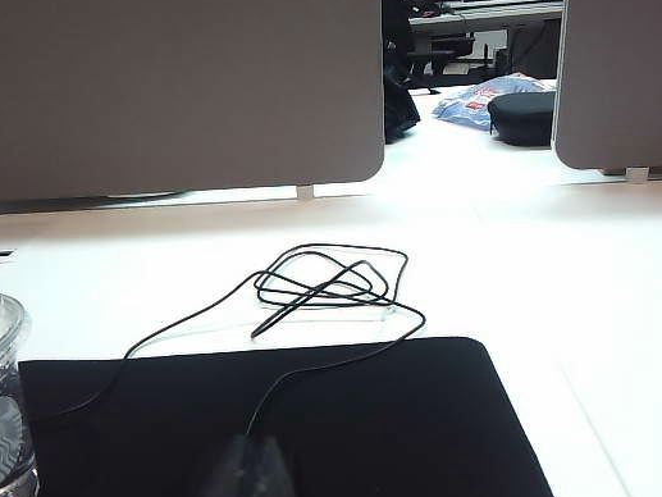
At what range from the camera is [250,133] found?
0.713 metres

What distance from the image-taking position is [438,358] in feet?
1.379

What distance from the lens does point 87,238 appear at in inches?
27.03

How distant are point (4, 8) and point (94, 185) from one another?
225 mm

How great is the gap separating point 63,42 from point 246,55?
21.4 cm

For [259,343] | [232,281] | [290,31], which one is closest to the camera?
[259,343]

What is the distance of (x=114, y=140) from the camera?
2.362 feet

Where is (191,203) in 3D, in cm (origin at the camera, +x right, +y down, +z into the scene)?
(-19.0, -6.2, 78.4)

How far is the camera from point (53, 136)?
718 mm

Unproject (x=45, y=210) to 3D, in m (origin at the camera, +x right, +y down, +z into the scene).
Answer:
(-0.394, -0.052, 0.793)

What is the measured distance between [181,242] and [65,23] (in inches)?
11.18

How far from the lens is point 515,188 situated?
0.756 meters

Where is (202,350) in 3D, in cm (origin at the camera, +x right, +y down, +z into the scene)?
(-10.1, 8.0, 45.6)

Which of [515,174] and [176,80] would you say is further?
[515,174]

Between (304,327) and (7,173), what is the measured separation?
503mm

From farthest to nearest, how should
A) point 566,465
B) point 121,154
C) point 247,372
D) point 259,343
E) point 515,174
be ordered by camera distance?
point 515,174 → point 121,154 → point 259,343 → point 247,372 → point 566,465

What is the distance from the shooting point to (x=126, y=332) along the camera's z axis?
48.7cm

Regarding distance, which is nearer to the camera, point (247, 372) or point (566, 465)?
point (566, 465)

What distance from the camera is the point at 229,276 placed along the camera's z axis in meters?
0.574

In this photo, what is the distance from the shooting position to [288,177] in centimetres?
74.1

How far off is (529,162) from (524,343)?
0.485 metres

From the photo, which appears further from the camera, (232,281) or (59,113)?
(59,113)

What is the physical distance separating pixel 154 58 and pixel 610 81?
0.537 metres
